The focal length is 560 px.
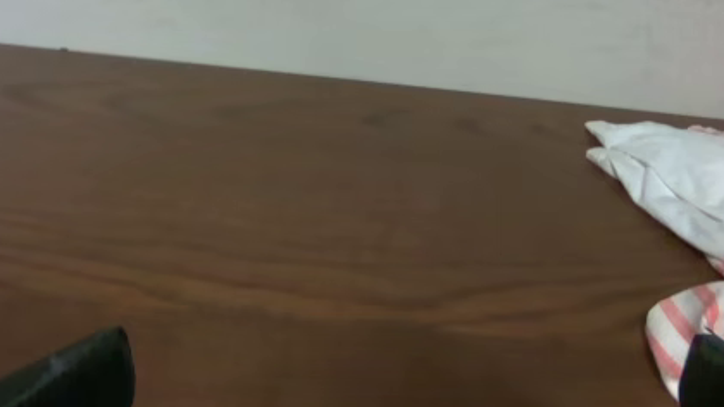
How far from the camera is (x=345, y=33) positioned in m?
0.585

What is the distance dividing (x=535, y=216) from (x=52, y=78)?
47.0 centimetres

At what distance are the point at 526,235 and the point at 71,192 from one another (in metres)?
0.325

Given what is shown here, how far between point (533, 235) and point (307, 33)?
1.084ft

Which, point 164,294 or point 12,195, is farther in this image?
point 12,195

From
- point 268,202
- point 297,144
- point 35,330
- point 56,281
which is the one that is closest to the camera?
point 35,330

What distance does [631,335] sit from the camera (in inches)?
12.87

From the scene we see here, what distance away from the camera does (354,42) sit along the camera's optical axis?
58.9cm

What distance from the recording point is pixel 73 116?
0.499 meters

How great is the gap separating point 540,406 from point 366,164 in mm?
243

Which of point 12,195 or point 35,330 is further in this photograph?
point 12,195

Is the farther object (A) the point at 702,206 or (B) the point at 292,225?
(A) the point at 702,206

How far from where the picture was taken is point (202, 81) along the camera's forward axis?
0.575m

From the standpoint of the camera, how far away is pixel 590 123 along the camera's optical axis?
1.785ft

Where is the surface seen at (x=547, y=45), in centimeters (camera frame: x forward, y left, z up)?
(57.3, -19.8, 16.8)

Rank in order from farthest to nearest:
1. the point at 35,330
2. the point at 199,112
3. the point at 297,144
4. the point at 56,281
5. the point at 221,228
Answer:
the point at 199,112 > the point at 297,144 > the point at 221,228 > the point at 56,281 > the point at 35,330

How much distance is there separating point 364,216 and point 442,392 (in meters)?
0.152

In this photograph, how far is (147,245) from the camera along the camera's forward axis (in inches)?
14.50

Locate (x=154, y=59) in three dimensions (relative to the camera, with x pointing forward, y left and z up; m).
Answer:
(0.616, 0.223, 0.157)

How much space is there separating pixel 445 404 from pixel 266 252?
0.496 feet

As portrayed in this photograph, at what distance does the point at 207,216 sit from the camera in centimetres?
39.7

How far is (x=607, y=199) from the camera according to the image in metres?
0.449

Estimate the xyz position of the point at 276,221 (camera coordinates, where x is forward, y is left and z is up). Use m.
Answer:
(0.397, 0.058, -0.012)
